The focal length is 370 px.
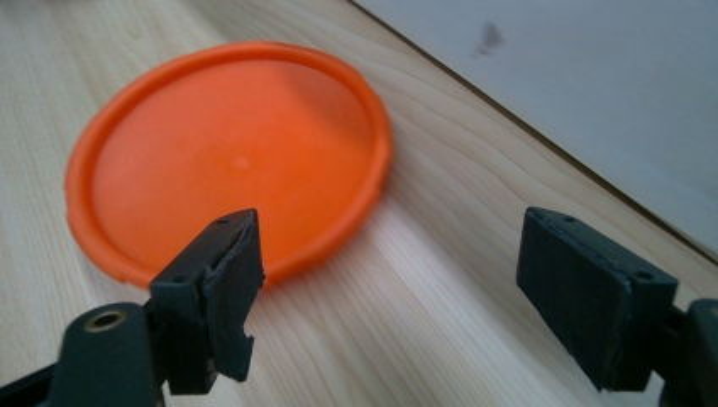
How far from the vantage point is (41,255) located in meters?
0.172

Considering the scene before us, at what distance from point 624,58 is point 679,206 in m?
0.064

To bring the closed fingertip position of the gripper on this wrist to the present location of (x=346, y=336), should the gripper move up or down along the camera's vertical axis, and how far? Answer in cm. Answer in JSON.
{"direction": "down", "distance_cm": 4.6}

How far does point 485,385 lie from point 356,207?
0.282ft

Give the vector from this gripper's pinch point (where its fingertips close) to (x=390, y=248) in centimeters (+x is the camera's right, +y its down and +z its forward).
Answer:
(0.5, 1.3, 5.0)

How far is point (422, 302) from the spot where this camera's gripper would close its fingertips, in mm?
54

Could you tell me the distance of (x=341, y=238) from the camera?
6.33 inches

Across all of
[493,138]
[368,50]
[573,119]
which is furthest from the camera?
[368,50]

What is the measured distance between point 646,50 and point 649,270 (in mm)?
99

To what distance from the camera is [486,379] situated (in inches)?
5.29

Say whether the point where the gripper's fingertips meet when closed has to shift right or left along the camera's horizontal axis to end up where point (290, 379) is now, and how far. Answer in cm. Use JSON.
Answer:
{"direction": "left", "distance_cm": 3.4}

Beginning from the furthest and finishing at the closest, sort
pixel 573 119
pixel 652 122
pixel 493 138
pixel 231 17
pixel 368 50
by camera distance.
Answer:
pixel 231 17, pixel 368 50, pixel 493 138, pixel 573 119, pixel 652 122

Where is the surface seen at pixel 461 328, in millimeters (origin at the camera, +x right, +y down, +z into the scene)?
(40, 49, 144)

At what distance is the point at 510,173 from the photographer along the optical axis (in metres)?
0.178

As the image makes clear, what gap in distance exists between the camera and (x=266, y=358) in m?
0.142

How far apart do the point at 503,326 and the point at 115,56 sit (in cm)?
28.4

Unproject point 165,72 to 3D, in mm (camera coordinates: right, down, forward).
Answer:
(-112, -76, 212)

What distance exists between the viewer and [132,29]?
26.1 cm

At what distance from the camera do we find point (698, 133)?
0.126 metres

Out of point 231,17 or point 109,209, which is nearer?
point 109,209

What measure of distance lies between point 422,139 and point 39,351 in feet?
0.631

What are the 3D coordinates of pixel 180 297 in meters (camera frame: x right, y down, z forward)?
(-0.031, 0.016, 0.063)

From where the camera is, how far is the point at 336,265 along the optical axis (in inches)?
6.29

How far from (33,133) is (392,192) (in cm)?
21.3

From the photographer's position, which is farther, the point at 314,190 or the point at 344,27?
the point at 344,27

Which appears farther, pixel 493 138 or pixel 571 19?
pixel 493 138

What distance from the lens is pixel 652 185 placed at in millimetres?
149
